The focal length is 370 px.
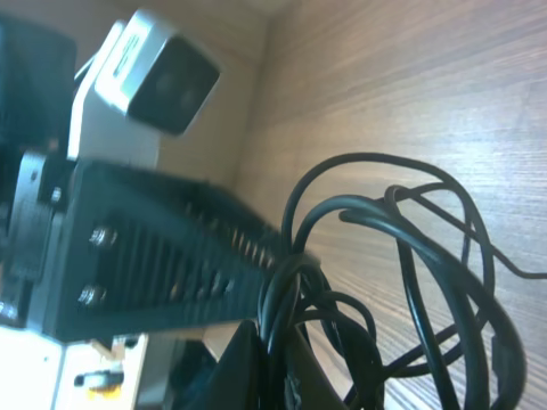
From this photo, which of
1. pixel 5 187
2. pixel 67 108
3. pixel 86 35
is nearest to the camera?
pixel 5 187

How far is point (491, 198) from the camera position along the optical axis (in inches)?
13.26

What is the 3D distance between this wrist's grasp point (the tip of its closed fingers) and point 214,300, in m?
0.035

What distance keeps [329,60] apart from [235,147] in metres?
0.331

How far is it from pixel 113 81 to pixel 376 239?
36.4cm

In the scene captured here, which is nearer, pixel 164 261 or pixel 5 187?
pixel 164 261

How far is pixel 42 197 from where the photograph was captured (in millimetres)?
130

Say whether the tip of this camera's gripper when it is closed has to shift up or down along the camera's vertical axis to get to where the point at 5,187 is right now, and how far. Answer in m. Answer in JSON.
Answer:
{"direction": "up", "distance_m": 0.043}

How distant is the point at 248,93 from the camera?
863 mm

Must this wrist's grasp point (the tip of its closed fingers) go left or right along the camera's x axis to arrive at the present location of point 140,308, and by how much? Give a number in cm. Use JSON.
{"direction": "left", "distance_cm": 4.4}

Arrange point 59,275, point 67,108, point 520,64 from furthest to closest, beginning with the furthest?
point 520,64 → point 67,108 → point 59,275

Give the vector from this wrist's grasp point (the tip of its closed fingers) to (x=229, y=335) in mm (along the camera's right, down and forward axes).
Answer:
(-88, 231, 657)

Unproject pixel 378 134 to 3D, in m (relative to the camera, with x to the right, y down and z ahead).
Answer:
(0.137, -0.091, 0.481)

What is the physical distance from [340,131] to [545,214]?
0.307 meters

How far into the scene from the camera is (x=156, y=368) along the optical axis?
7.130 ft

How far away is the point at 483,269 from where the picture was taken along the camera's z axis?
0.332m

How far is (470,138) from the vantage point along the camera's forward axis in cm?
36.7

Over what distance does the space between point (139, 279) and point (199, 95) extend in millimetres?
93

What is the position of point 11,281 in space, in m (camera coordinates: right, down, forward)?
(-0.096, 0.028, 0.133)

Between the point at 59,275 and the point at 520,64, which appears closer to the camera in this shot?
the point at 59,275

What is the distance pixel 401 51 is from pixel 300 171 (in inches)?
9.55

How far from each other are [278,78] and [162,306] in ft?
2.350

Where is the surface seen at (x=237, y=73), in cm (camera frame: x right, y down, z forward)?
(-8.2, -30.2, 84.4)

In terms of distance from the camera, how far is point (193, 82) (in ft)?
0.553

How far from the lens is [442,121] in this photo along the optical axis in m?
0.399

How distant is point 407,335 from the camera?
389 millimetres

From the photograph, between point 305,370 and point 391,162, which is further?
point 391,162
